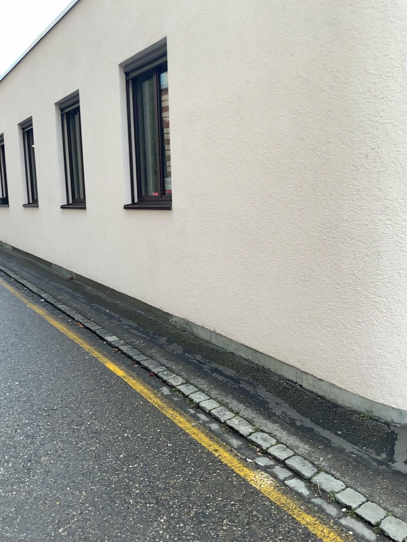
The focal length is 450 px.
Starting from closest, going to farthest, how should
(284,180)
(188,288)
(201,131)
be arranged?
(284,180)
(201,131)
(188,288)

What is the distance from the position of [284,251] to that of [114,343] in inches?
85.0

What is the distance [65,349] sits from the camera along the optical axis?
446 cm

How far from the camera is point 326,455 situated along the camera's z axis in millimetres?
2756

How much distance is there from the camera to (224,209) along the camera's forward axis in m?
4.09

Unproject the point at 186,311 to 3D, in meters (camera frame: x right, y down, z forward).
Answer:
(-0.17, 0.49, 4.78)

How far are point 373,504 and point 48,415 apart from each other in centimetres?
214

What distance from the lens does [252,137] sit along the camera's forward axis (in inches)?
145

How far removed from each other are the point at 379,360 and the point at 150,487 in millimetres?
1679

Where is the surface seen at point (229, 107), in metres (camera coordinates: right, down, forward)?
(0.23, -1.36, 3.89)

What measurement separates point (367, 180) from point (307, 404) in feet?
5.41

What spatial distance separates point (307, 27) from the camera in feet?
10.2

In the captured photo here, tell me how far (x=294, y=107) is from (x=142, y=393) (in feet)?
8.12

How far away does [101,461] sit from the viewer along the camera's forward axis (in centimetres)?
265

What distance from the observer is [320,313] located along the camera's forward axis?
131 inches

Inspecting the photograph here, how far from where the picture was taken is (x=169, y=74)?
15.1 feet

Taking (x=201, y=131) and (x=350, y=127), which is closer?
(x=350, y=127)

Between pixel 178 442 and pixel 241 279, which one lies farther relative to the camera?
pixel 241 279

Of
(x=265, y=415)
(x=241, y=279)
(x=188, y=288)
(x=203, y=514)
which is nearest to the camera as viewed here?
(x=203, y=514)

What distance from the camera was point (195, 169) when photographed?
14.5ft

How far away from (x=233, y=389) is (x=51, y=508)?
5.52 ft

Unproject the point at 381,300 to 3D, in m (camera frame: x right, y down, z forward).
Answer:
(1.18, 0.23, 2.97)

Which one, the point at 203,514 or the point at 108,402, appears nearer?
the point at 203,514
